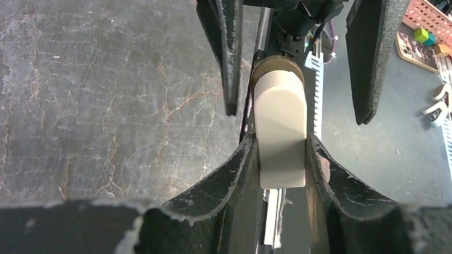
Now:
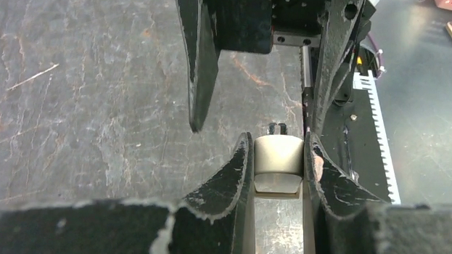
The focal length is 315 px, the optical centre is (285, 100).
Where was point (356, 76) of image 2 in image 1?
[309, 55]
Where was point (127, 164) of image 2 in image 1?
[36, 75]
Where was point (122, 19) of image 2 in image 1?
out of view
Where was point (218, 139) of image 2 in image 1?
[156, 77]
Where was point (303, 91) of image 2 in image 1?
[255, 52]
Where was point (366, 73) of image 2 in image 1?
[318, 55]
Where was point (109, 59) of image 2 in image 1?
out of view
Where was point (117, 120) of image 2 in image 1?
[33, 18]
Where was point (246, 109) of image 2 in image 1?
[193, 53]
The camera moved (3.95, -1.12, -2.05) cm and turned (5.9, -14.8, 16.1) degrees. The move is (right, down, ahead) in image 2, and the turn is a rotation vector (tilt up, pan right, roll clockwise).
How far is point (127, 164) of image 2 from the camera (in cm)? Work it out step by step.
Match in image 1: (36, 75)
Lens distortion: small
Corrected for the turn = (36, 75) rotated by (-5.9, 14.8, -16.1) degrees = (152, 158)
Disparity in x = 152 − 127 = 25 px
Pixels from centre = 152 − 285 = -133 px
Depth = (focal length × move right − pixels from centre × move ahead) ÷ disparity = (315 × 3.95 − (-133) × (-2.05)) ÷ 25 = (1244.25 − 272.65) ÷ 25 = 971.6 ÷ 25 = 38.9 cm
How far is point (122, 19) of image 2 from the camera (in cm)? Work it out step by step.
Match in image 1: out of view, so can't triangulate
Depth ≈ 53.2 cm
